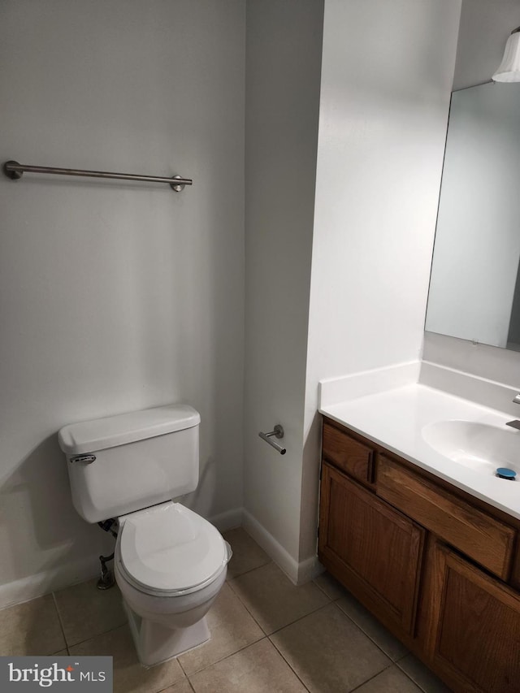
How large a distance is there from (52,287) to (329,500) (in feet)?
4.30

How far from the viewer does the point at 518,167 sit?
159 cm

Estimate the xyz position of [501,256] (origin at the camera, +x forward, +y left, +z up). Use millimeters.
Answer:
(1685, -882, 329)

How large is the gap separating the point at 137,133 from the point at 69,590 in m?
1.82

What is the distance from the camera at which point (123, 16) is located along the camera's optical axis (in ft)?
5.17

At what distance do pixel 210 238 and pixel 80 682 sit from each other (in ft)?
5.35

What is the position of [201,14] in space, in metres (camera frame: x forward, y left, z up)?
(1.71, 0.22, 1.23)

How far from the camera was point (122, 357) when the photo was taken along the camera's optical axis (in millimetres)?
1828

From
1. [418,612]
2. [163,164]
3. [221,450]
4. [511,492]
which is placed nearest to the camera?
[511,492]

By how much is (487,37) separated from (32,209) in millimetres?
1699

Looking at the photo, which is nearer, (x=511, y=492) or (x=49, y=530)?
(x=511, y=492)

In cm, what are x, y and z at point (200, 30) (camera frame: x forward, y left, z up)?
(172, 22, 118)

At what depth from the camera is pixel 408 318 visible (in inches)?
76.0

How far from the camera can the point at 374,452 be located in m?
1.55

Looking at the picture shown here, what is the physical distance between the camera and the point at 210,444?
2137 millimetres

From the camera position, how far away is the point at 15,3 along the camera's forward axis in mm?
1417

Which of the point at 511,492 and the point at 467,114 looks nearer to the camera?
the point at 511,492

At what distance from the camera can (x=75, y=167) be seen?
1.60 m

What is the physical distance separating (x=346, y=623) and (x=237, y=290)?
4.56ft

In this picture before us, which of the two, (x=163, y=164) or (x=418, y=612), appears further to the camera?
(x=163, y=164)

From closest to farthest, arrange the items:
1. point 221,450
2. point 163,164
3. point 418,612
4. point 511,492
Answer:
point 511,492 → point 418,612 → point 163,164 → point 221,450

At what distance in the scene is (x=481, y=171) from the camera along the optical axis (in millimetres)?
1707

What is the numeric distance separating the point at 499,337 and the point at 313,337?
0.70 metres
